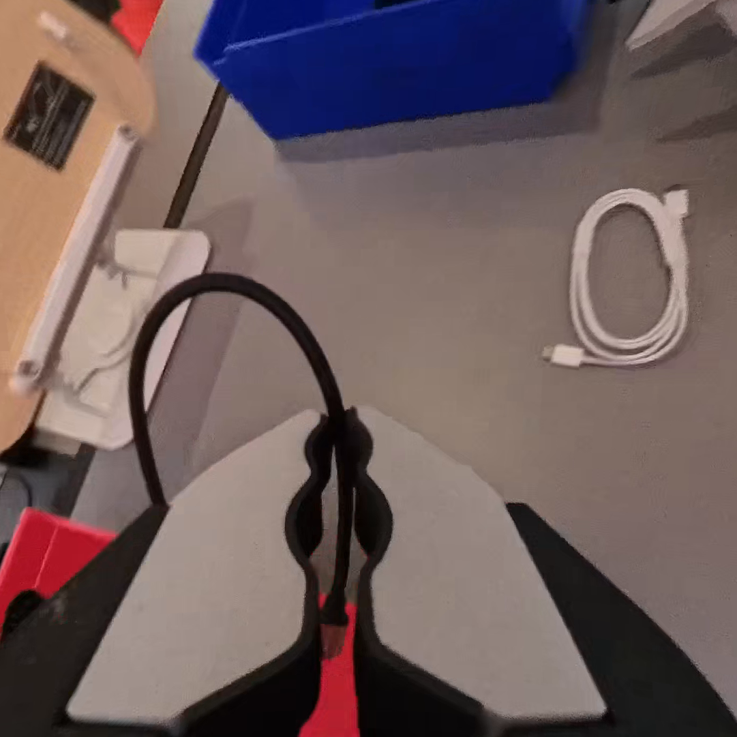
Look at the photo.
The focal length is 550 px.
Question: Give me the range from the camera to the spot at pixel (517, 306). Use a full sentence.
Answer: Along the camera's viewing axis, the spot at pixel (517, 306) is 40.0 cm out.

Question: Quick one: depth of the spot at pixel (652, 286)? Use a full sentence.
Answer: The spot at pixel (652, 286) has a depth from the camera of 37.0 cm.

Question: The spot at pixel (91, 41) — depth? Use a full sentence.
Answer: The range from the camera to the spot at pixel (91, 41) is 44.9 cm.

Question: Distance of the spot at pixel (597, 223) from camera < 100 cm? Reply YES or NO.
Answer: YES.

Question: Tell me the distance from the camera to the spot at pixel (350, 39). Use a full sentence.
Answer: In this image, the depth of the spot at pixel (350, 39) is roughly 44.6 cm.

